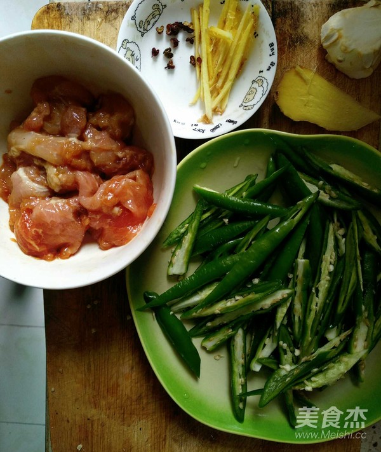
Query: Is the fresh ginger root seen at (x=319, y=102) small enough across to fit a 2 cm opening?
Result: No.
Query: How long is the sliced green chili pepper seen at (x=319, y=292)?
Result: 9.4 cm.
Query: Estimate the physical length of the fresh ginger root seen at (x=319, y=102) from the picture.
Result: 7.4 cm.
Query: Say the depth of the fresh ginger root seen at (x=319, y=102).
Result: 43.9 cm.
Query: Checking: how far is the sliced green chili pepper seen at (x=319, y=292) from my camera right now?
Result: 42.8 cm.
